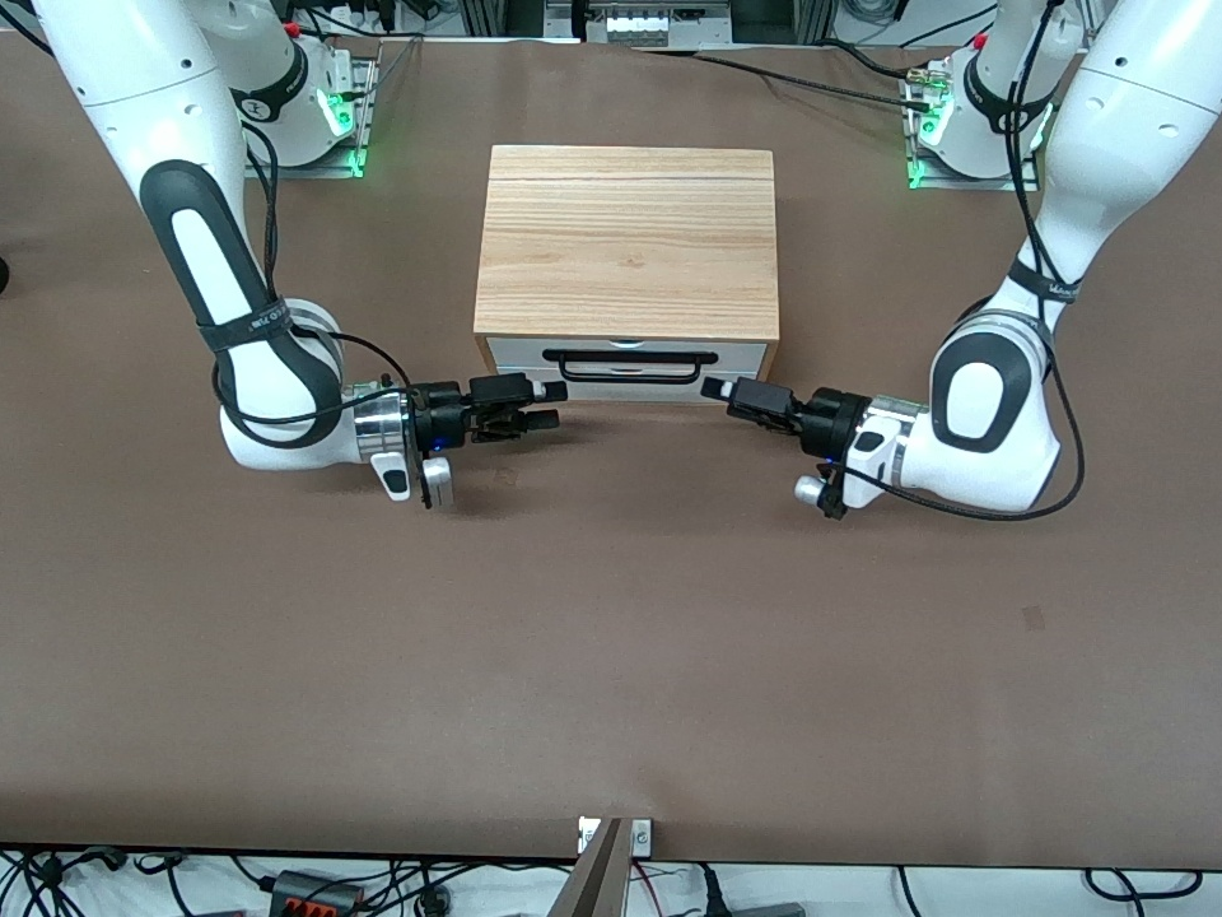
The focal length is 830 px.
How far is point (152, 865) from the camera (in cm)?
95.4
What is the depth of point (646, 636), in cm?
104.2
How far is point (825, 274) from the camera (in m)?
1.208
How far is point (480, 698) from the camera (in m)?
1.017
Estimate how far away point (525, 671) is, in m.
1.028
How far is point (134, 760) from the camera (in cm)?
99.4
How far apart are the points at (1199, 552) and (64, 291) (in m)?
1.607
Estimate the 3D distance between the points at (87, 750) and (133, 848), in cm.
13.1
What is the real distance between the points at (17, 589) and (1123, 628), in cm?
140.3
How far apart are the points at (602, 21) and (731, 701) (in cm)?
190.6
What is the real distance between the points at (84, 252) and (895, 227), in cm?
119.7
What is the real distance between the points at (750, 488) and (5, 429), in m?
1.015
